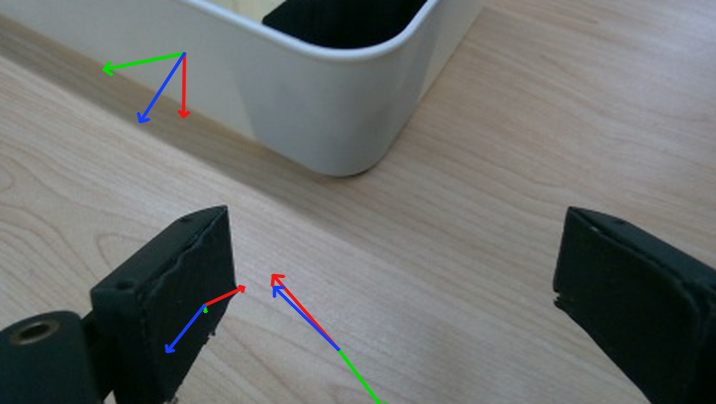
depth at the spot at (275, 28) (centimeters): 15
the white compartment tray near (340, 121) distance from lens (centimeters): 14
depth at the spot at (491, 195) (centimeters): 18
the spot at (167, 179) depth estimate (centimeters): 18
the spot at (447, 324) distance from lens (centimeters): 15
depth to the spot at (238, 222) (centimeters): 17
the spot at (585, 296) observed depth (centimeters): 8
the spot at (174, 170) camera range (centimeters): 18
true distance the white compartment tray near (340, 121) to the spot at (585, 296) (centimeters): 9
